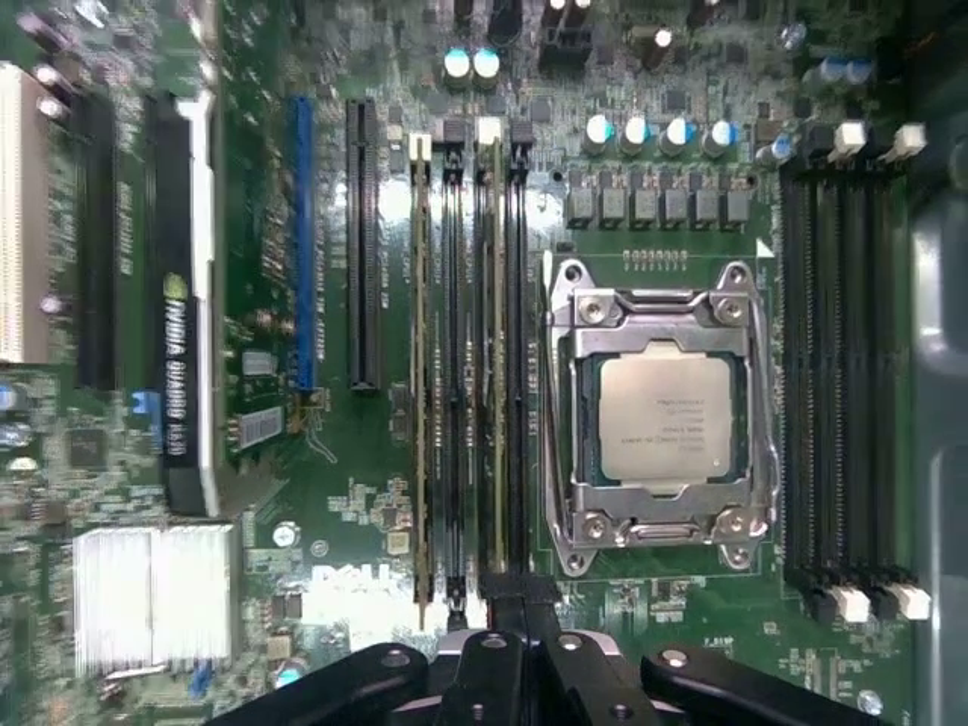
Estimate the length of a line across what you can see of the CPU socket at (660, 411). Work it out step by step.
True size: about 8.3 cm
Opposite edges: (660, 289), (660, 545)
Apparent size = 545 - 289 = 256 px
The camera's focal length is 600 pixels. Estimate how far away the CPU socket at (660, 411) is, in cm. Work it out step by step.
Depth = focal length * true size / apparent size = 600 * 8.3 / 256 = 19.5 cm
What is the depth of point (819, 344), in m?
0.200
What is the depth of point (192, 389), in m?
0.121
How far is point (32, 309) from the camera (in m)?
0.176
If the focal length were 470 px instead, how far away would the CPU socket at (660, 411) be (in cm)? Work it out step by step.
Depth = focal length * true size / apparent size = 470 * 8.3 / 256 = 15.2 cm
